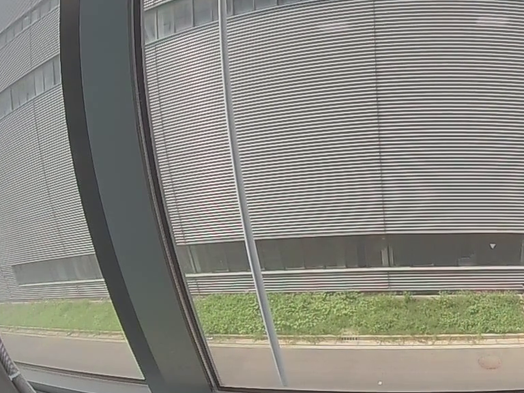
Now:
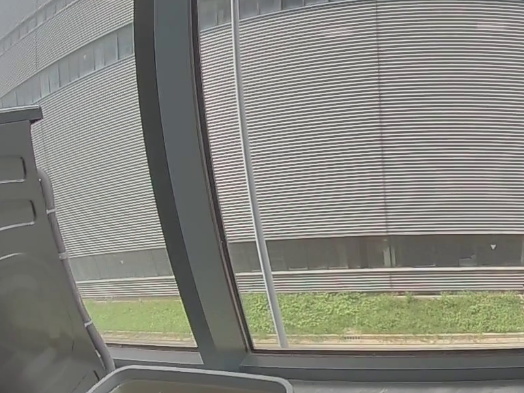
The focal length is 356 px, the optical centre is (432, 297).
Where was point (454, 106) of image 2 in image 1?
[454, 94]
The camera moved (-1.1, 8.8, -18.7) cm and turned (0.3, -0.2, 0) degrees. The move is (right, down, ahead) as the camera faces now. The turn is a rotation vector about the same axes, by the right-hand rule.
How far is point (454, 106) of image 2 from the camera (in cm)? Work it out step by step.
Same point in image 1: (454, 94)
Lens distortion: too large to triangulate
Depth: about 79.3 cm
